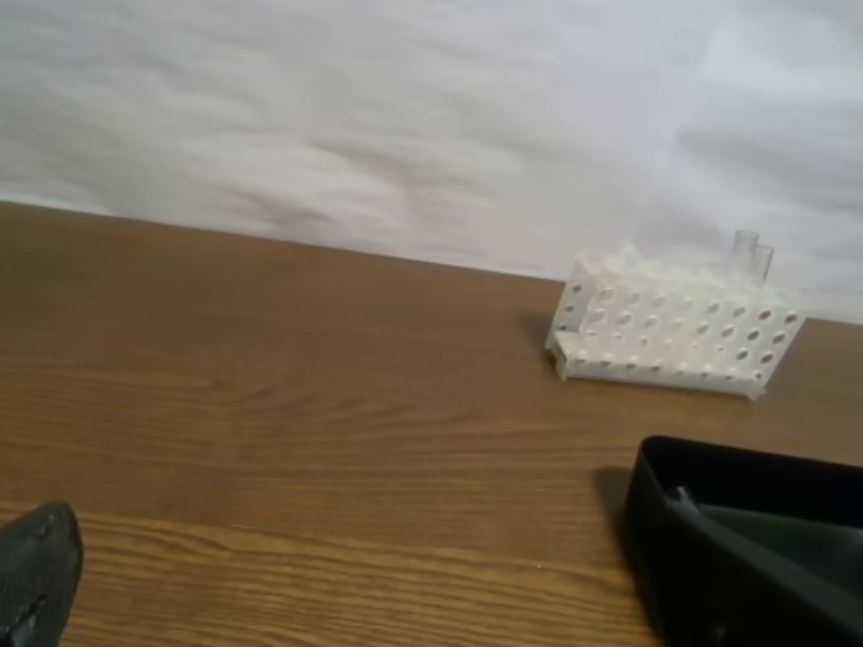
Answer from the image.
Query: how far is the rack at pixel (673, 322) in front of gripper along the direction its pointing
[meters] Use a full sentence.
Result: Counting only the direction the gripper points, the rack at pixel (673, 322) is ahead of the jaw tips by 0.356 m.
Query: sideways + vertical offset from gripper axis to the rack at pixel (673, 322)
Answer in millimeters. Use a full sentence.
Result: To center the rack at pixel (673, 322) on the tool axis, the gripper moves 226 mm right and 130 mm down.
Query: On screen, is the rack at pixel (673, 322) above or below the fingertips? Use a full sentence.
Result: In the photo, the rack at pixel (673, 322) is above the fingertips.
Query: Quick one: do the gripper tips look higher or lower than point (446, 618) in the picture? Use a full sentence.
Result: In the picture, the gripper tips appear higher than point (446, 618).
